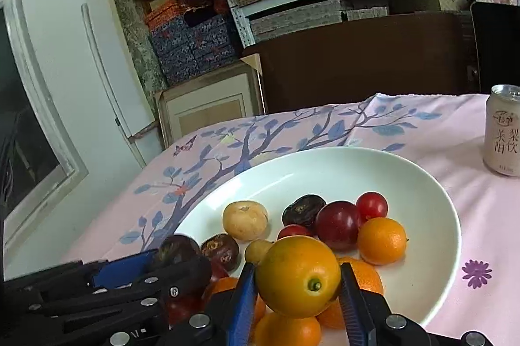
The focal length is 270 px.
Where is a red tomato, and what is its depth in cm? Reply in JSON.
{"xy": [371, 204], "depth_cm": 22.3}
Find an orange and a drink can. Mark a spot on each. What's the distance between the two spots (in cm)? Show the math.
Orange: at (381, 236), depth ≈ 18.4 cm
Drink can: at (511, 107), depth ≈ 19.4 cm
Offset across the image ≈ 19.1 cm
Depth offset = 19.4 − 18.4 = 1.0 cm
Total distance = √(offset across the image² + depth offset²) = √(19.1² + 1.0²) = 19.1 cm
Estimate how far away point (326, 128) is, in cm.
41.7
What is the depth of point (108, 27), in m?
0.93
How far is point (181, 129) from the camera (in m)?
1.28
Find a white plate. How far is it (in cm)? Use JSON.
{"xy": [418, 282], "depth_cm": 17.0}
